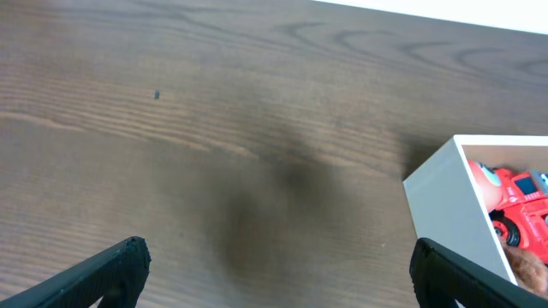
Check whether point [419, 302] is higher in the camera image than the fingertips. No
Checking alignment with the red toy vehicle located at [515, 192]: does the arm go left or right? Right
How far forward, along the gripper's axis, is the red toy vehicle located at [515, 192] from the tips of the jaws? 0.156m
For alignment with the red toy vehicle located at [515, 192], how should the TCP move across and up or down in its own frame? Right by 0.235m, down by 0.080m
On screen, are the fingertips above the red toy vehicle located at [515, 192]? No
